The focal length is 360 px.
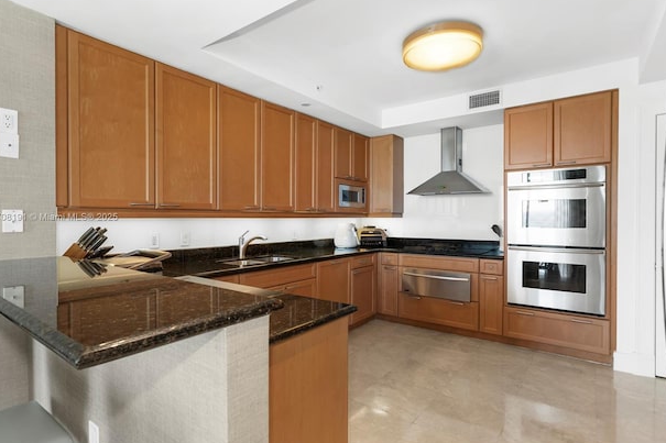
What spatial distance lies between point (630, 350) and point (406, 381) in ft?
5.95

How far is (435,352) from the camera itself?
324cm

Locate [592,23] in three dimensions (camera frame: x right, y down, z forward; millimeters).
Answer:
(1678, -1281, 2353)

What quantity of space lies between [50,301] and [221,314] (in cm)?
41

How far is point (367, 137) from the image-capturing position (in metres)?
4.58

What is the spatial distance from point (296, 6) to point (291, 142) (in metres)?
1.69

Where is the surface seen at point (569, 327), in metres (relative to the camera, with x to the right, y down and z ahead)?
(2.02, 0.90, 3.14)

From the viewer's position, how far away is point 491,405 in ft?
7.70

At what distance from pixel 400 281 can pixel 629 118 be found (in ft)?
8.09

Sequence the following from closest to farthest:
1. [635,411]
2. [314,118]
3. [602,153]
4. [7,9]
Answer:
[7,9] → [635,411] → [602,153] → [314,118]

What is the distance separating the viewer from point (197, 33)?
2.11 meters

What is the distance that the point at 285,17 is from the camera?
224cm

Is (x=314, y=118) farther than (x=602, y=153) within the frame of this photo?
Yes

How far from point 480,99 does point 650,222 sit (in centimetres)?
170

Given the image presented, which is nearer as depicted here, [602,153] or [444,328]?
[602,153]

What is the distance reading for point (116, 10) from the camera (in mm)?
1872

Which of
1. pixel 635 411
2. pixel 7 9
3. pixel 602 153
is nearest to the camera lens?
pixel 7 9

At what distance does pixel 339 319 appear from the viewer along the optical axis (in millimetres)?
1241

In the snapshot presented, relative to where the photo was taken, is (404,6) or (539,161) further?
(539,161)

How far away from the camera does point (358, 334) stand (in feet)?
12.1

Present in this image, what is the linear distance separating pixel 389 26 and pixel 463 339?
114 inches

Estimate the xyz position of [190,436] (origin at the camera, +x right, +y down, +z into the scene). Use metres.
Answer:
(-0.33, 0.50, 0.85)

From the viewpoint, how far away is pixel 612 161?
2948mm
